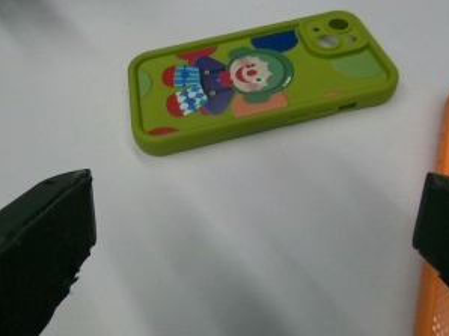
The real-world length of the green case comes to approximately 14.9 cm.
